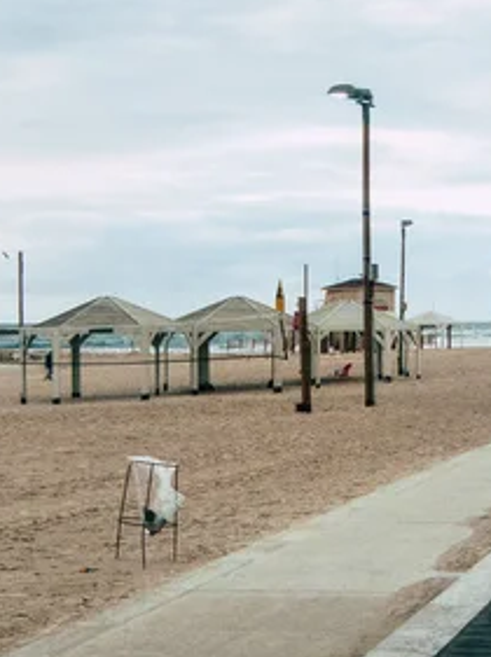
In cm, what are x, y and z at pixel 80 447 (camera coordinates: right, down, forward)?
(-285, 208, 2274)

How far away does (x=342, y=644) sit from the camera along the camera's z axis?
694 centimetres

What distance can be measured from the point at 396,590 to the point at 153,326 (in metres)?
30.8

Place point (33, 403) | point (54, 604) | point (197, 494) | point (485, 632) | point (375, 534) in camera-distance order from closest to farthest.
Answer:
point (485, 632), point (54, 604), point (375, 534), point (197, 494), point (33, 403)

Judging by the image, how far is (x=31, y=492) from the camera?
1609 cm

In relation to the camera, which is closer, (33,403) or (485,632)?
(485,632)

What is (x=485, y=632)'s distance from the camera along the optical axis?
6.72 meters

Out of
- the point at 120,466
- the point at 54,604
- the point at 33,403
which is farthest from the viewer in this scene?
the point at 33,403

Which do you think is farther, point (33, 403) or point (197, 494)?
point (33, 403)

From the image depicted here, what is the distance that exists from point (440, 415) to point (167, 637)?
2169 cm

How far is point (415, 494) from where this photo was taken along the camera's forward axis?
1316 centimetres

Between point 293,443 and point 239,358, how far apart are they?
52782mm

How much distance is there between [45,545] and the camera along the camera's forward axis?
11575 millimetres

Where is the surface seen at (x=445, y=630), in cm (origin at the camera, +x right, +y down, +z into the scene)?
(106, 161, 680)

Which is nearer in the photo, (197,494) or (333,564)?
(333,564)

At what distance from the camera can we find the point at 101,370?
69.0m

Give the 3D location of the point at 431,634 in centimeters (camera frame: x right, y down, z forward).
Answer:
(97, 161, 671)

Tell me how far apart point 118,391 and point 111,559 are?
3402 centimetres

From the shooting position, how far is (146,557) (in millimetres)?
10411

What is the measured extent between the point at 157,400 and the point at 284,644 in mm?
31170

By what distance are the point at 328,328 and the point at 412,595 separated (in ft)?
107

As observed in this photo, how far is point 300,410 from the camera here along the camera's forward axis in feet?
101

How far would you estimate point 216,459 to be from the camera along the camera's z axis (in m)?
19.7
